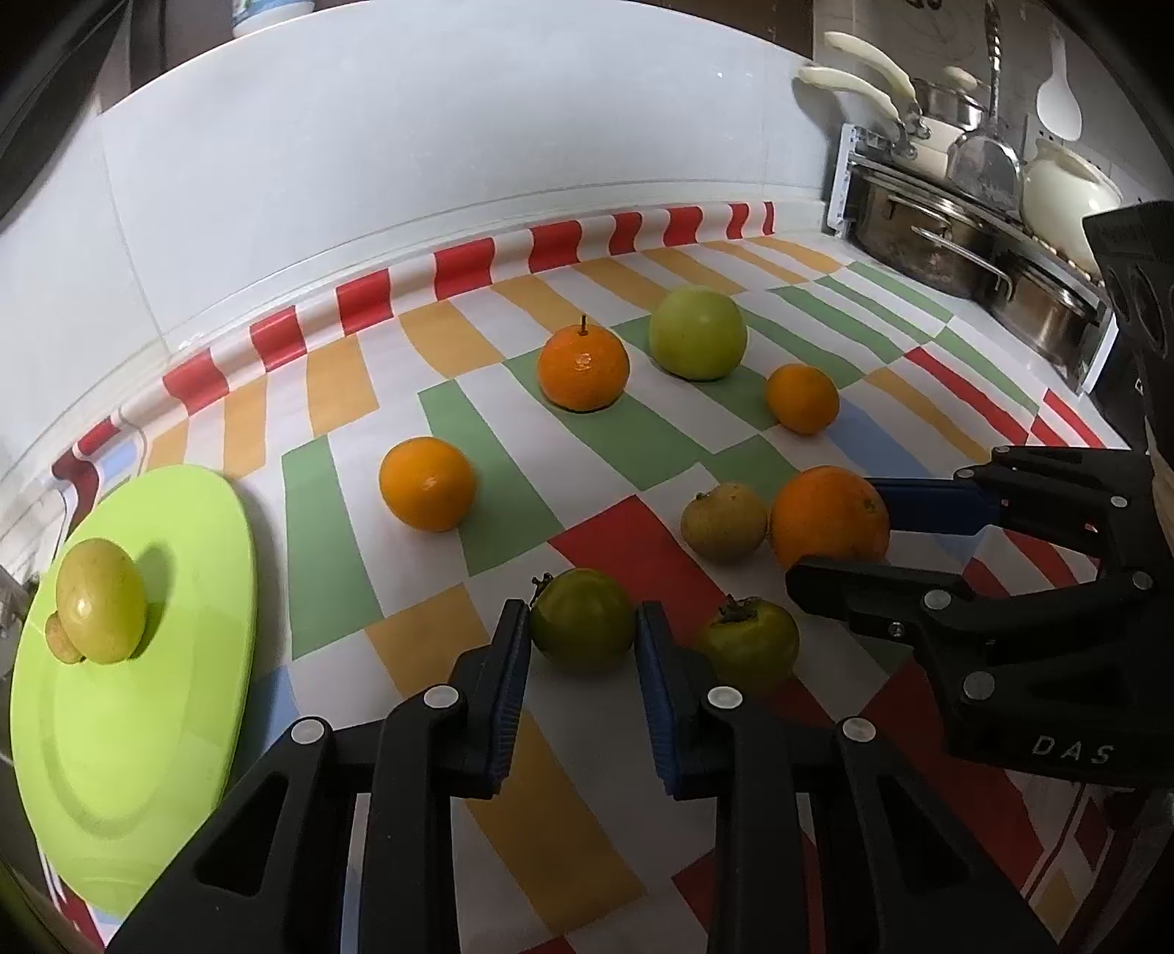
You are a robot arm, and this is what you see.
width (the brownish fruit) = 1 inch.
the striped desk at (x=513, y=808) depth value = 4 inches.
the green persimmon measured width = 1 inch.
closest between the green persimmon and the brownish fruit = The green persimmon.
